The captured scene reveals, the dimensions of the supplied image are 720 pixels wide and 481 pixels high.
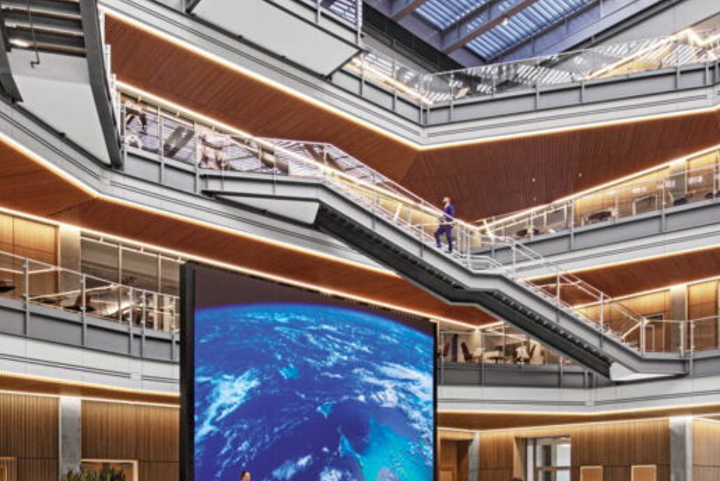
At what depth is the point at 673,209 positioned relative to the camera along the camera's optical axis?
3096cm

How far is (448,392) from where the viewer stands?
105 ft

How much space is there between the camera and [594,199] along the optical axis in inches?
1327

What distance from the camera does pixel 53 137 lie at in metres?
23.0

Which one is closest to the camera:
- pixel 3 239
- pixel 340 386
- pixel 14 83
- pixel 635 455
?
pixel 14 83

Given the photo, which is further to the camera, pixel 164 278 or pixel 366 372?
pixel 164 278

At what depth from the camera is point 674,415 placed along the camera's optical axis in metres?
33.0

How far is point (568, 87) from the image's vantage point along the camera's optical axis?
32308 millimetres

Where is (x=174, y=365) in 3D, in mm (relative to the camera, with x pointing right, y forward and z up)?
(-4558, 26787, -3049)

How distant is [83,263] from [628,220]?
16003mm

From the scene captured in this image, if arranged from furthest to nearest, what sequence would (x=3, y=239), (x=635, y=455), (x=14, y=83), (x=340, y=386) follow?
(x=635, y=455) → (x=3, y=239) → (x=340, y=386) → (x=14, y=83)

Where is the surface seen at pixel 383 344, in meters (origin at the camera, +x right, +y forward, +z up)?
(0.58, 25.50, -2.45)

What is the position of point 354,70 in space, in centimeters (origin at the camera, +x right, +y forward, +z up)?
(-17, 3220, 519)

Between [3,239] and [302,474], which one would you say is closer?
[302,474]

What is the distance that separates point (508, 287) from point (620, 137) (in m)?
7.53

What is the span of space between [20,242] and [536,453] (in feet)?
65.4

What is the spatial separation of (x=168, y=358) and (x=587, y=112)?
14479 millimetres

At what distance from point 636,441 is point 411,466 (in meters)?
11.4

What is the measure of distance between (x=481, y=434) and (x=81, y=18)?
84.0 ft

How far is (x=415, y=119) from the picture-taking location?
33499mm

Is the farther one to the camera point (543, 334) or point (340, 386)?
point (543, 334)

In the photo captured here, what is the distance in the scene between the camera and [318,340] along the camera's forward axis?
23.8 meters

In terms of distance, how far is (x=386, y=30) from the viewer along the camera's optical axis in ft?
133
